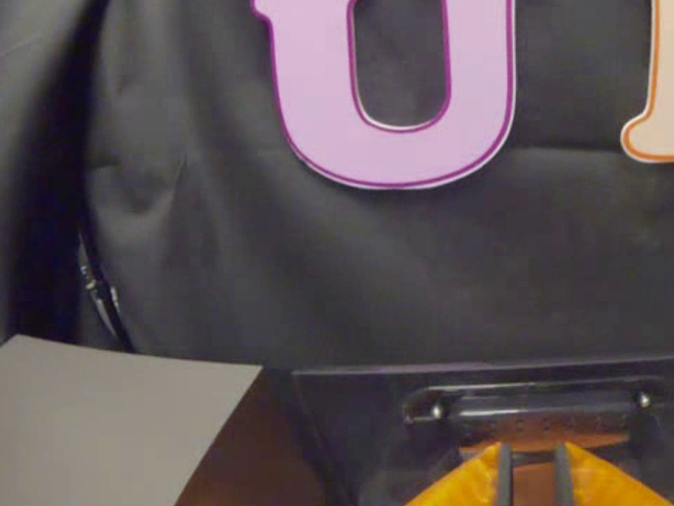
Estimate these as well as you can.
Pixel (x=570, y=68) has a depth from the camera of 36.7 cm.
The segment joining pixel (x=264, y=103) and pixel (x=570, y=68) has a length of 33.9 cm.
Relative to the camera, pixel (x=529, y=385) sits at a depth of 27.9 cm.
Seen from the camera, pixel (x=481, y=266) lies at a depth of 50.2 cm.
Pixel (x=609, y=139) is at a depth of 38.3 cm.
